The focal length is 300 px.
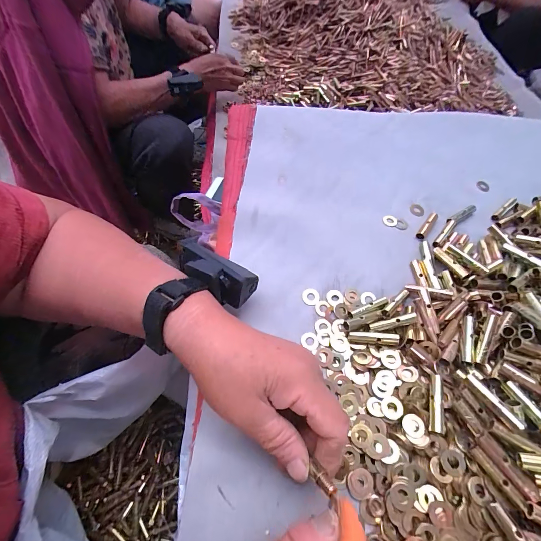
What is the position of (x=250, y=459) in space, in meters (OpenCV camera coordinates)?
(-0.015, 0.143, 0.228)

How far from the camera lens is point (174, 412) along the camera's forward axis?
545 mm

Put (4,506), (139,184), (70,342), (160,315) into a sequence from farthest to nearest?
(139,184) → (70,342) → (4,506) → (160,315)

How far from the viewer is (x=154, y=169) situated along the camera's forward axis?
2.247ft

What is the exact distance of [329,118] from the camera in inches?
16.51

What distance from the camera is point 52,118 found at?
0.622m

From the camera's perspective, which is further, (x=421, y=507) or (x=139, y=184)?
(x=139, y=184)

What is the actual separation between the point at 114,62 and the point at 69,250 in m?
0.683

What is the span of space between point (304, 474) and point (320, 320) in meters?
0.130

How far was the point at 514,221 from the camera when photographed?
36.4 centimetres

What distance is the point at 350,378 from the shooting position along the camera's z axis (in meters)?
0.262

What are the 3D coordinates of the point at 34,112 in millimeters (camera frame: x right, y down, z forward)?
(-500, -334, 639)

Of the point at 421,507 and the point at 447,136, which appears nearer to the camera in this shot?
the point at 421,507

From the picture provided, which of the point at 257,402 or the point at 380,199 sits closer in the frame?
the point at 257,402

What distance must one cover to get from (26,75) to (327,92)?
0.633m

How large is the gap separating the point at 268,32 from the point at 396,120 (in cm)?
73.2

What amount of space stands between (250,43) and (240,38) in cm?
4.4

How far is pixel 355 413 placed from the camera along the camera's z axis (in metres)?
0.247

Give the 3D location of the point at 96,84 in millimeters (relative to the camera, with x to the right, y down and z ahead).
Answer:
(-330, -354, 574)

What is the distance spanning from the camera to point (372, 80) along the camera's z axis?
0.711 meters

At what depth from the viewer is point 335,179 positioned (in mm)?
359

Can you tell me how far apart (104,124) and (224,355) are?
0.630 meters

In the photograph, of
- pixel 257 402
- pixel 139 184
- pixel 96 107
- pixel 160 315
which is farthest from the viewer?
pixel 139 184
